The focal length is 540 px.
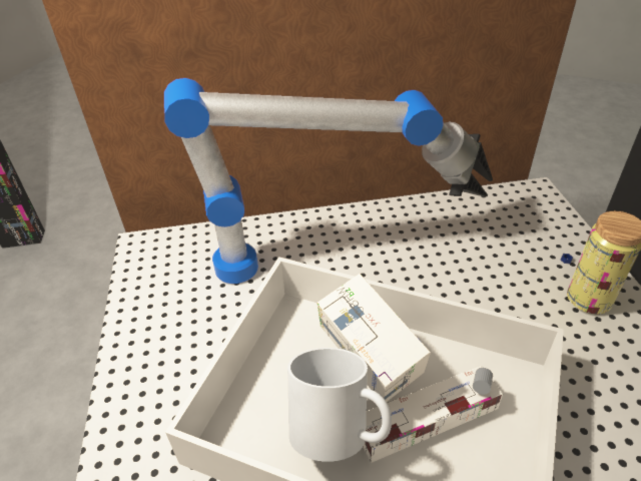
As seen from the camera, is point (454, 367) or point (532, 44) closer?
point (454, 367)

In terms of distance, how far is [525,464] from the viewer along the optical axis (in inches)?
24.66

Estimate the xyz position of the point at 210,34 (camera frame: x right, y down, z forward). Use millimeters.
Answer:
(-173, -325, 846)

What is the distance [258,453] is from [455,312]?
31.3 centimetres

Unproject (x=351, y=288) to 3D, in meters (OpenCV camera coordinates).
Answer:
(0.038, 0.059, 0.659)

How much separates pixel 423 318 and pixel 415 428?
174 mm

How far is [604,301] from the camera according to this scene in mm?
768

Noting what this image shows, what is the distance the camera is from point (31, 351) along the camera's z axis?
1.596m

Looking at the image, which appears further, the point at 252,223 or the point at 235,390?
the point at 252,223

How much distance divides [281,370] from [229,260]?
206mm

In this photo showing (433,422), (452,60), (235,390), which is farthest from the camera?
(452,60)

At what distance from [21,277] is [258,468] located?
1600mm

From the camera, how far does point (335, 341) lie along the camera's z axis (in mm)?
684

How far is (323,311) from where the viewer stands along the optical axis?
0.649m

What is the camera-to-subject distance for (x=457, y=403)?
64.9 cm

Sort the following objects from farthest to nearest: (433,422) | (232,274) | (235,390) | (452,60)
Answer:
1. (452,60)
2. (232,274)
3. (235,390)
4. (433,422)

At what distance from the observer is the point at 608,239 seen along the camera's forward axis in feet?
2.323

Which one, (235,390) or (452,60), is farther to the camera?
(452,60)

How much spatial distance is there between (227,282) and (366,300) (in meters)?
0.294

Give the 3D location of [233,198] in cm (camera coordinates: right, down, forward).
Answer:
(-12.3, -5.9, 76.1)

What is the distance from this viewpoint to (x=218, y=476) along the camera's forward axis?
0.620 m

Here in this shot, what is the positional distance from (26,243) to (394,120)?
1.704 m

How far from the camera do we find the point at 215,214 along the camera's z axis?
2.532 feet
